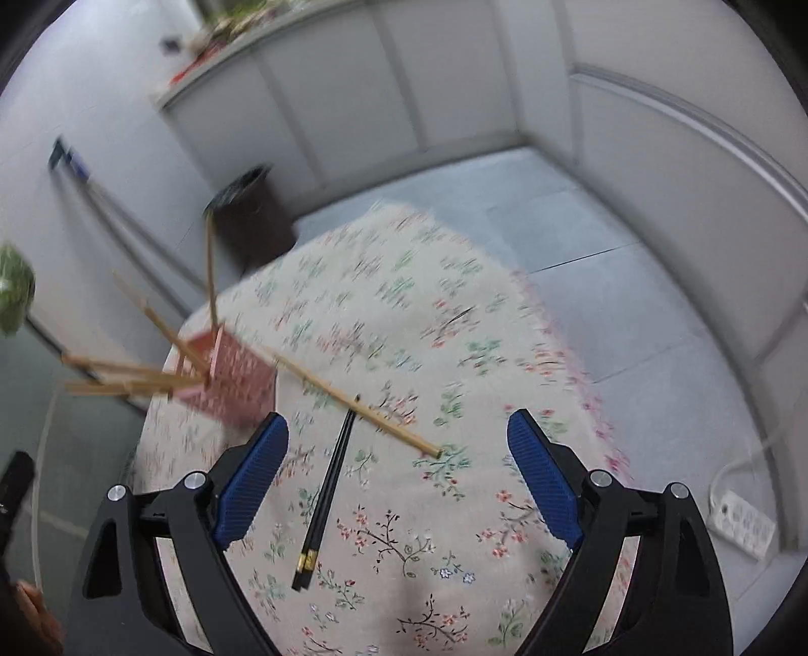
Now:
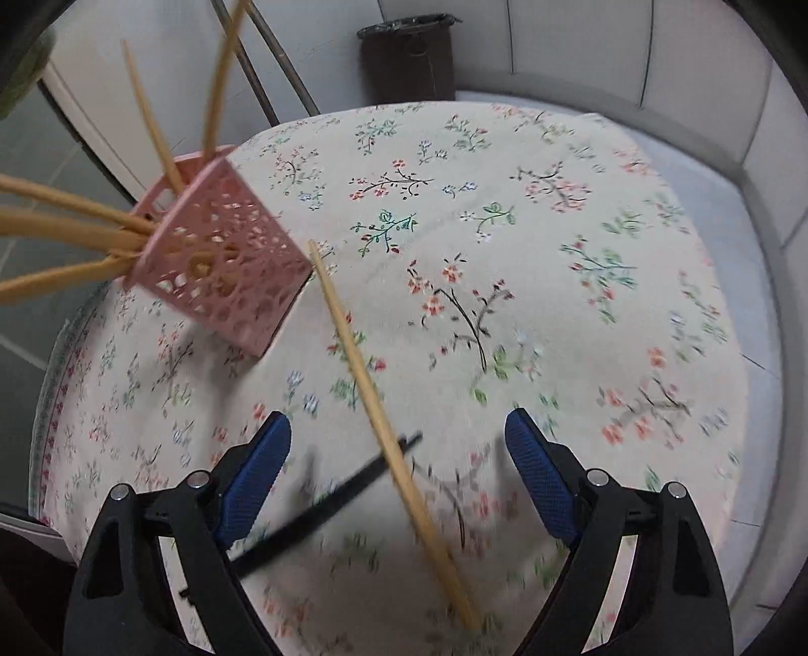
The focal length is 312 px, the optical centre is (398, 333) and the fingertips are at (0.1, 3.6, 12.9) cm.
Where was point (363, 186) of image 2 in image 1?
[276, 322]
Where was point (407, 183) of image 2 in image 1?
[296, 309]
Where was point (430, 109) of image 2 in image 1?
[287, 261]
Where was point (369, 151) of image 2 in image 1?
[268, 303]
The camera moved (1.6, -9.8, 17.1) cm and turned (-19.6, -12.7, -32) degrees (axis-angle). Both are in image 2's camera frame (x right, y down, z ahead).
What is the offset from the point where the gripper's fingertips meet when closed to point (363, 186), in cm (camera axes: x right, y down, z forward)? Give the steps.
Match in image 1: (276, 322)
Lens distortion: too large to triangulate
Depth by eye ≈ 21.1 cm
Right of the camera ≈ -2.6 cm
Down from the camera ≈ -10.8 cm
From the fingertips = (right, down, depth) − fingertips = (-2.6, -10.8, 21.1) − (0.1, 3.6, 12.9) = (-2.7, -14.4, 8.2) cm
Between the fingers? no
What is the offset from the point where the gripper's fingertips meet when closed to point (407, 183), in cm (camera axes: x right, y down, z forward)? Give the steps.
Match in image 1: (296, 309)
Lens distortion: too large to triangulate
Depth by eye ≈ 20.2 cm
Right of the camera ≈ 0.6 cm
Down from the camera ≈ -10.5 cm
From the fingertips = (right, down, depth) − fingertips = (0.6, -10.5, 20.2) − (0.1, 3.6, 12.9) = (0.5, -14.1, 7.3) cm
Between the fingers? no
